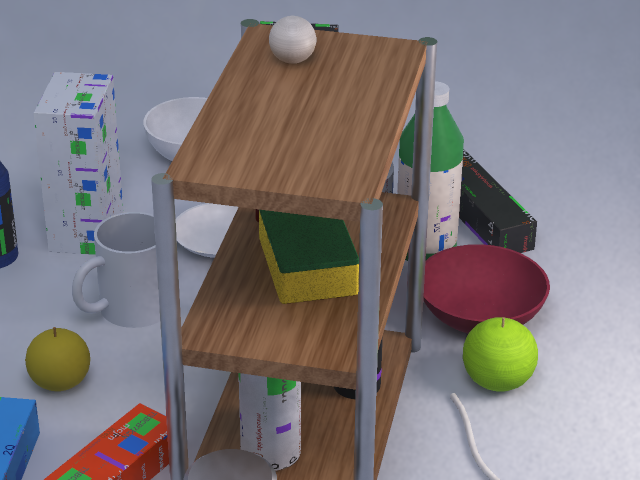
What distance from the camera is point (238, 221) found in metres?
1.420

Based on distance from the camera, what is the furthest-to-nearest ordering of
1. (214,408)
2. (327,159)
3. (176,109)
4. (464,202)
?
(176,109) → (464,202) → (214,408) → (327,159)

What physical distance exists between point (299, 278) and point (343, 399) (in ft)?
0.660

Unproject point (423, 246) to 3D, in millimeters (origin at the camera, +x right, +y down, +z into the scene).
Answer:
(97, 6, 1480)

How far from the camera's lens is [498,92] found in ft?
6.519

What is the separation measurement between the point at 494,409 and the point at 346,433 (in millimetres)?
151

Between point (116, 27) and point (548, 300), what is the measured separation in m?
0.799

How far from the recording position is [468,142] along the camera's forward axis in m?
1.884

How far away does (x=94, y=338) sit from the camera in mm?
1564

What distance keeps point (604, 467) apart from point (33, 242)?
0.665 metres

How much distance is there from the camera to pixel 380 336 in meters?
1.297

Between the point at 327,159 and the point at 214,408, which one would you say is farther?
the point at 214,408

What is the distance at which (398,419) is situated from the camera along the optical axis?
1466 millimetres

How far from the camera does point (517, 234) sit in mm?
1674

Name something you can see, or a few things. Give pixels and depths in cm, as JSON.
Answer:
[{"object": "bowl", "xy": [483, 285], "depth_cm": 162.9}, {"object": "mug", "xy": [123, 271], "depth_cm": 154.0}]

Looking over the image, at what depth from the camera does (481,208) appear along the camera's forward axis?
1695 mm

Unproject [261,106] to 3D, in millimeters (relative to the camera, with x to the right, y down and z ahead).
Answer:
(-47, -107, 1270)

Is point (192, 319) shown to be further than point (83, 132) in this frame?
No
